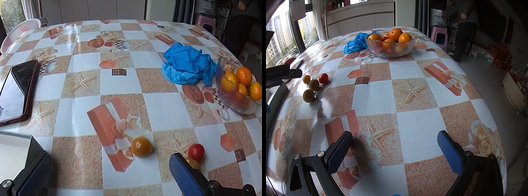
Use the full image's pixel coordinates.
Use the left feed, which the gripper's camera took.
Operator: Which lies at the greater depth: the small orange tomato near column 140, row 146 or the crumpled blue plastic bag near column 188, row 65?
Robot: The crumpled blue plastic bag
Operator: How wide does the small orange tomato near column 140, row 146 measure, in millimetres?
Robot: Roughly 23 millimetres
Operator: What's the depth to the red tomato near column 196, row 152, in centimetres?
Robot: Roughly 13.9 centimetres
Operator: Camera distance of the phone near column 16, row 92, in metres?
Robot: Roughly 0.214 metres
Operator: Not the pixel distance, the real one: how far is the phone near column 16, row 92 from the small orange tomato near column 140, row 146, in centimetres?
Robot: Roughly 22.2 centimetres
